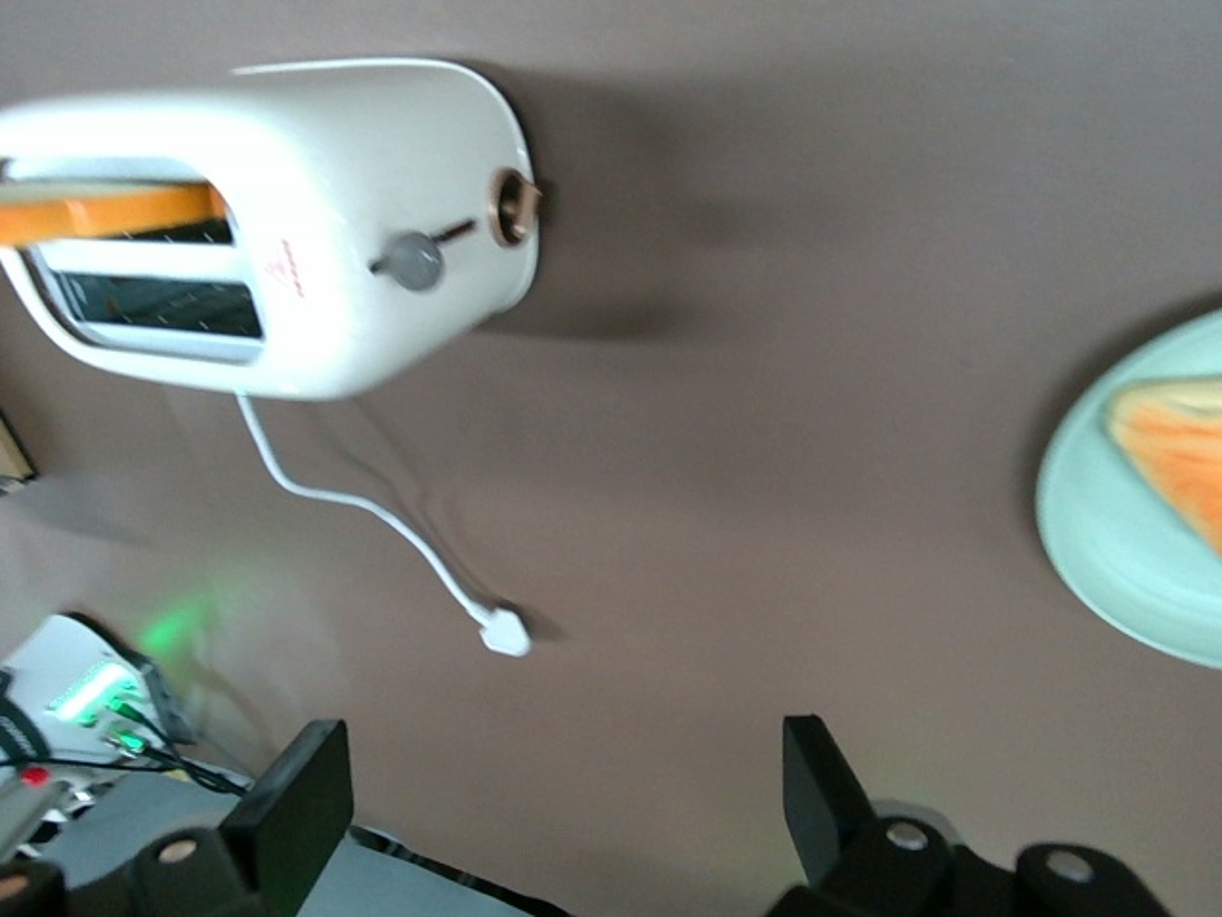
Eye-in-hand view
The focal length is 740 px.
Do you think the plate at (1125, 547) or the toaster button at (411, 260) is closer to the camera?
the toaster button
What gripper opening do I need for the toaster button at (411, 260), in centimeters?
2.6 centimeters
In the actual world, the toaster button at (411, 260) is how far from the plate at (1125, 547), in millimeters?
370 millimeters
